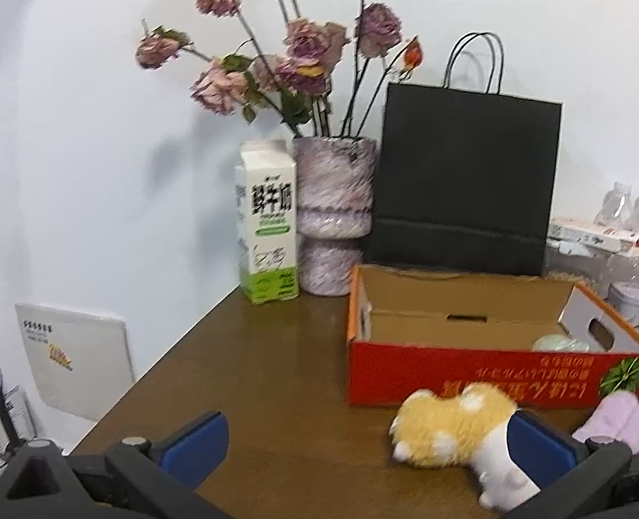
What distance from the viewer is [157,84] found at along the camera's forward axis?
2.515 feet

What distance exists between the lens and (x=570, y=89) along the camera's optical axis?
0.602 metres

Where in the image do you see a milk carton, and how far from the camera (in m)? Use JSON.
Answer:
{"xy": [265, 224], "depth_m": 0.614}

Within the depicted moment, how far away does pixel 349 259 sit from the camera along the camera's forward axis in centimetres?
66.1

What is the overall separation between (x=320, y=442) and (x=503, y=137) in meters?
0.461

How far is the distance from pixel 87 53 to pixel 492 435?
3.270 ft

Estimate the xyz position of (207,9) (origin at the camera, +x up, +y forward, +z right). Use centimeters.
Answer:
(34.7, 52.1, -16.2)

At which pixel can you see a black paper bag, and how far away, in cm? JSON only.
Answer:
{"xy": [468, 180], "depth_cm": 58.1}

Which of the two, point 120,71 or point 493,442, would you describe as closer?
point 493,442

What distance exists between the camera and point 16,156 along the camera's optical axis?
2.935 ft

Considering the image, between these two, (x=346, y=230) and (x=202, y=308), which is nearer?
(x=346, y=230)

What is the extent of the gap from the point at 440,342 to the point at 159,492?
495 mm

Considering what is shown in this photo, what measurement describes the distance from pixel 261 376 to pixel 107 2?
84.1 cm

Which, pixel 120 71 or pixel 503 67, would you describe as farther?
pixel 120 71

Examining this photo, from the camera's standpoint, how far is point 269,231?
2.031ft

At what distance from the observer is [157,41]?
0.542 meters

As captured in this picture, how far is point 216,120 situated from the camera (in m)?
0.760

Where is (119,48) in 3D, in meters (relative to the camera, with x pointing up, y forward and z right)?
(0.441, 0.762, -0.420)

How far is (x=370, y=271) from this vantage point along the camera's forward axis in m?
0.589
